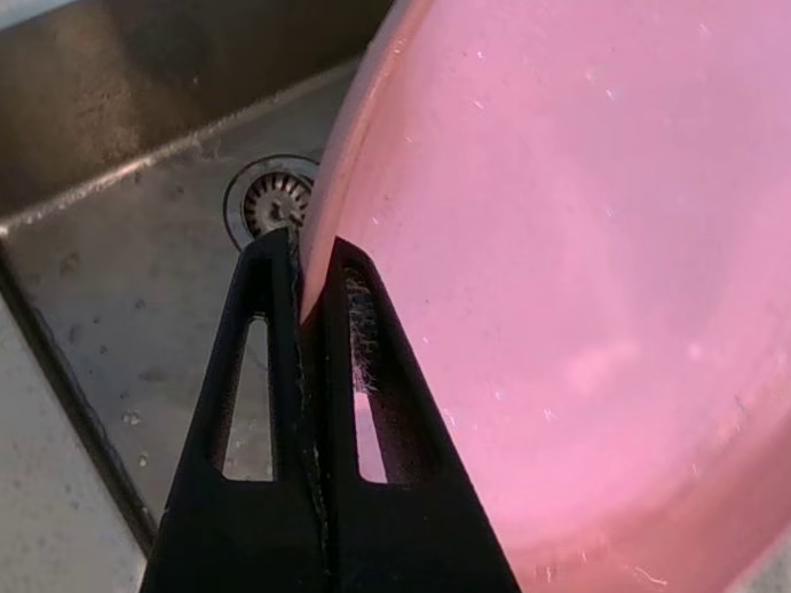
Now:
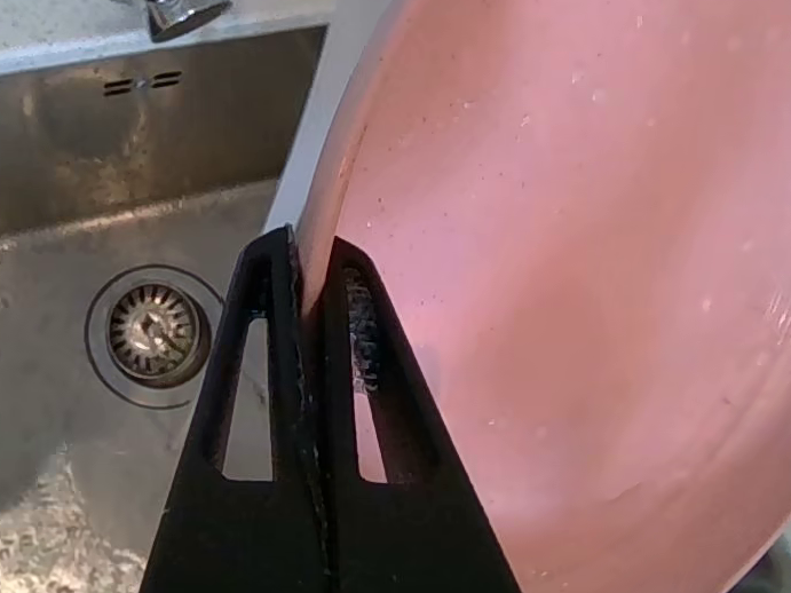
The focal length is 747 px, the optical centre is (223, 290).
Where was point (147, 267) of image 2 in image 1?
[266, 158]
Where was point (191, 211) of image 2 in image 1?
[291, 102]
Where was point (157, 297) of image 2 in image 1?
[278, 183]
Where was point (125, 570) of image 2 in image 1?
hidden
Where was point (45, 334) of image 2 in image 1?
[195, 232]
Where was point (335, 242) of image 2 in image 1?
on the gripper
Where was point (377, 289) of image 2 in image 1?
on the gripper
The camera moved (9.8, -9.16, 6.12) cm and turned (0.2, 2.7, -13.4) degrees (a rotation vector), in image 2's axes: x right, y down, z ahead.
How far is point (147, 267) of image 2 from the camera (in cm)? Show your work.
In image 1: (266, 158)
Lens distortion: small
Corrected for the turn = (266, 158) rotated by (-0.2, -2.7, 13.4) degrees = (260, 170)
Disparity in x = 260 - 147 = 113 px
Pixels from centre = 260 - 223 = 37 px
Depth = (focal length * move right - pixels from centre * move ahead) / disparity = (747 * 9.8 - 37 * 6.12) / 113 = (7320.6 - 226.44) / 113 = 7094.16 / 113 = 62.8 cm
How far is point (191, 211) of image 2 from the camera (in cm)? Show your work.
In image 1: (291, 102)
Lens distortion: small
Corrected for the turn = (291, 102) rotated by (-0.2, -2.7, 13.4) degrees = (297, 122)
Disparity in x = 297 - 191 = 106 px
Pixels from centre = 297 - 223 = 74 px
Depth = (focal length * move right - pixels from centre * move ahead) / disparity = (747 * 9.8 - 74 * 6.12) / 106 = (7320.6 - 452.88) / 106 = 6867.72 / 106 = 64.8 cm
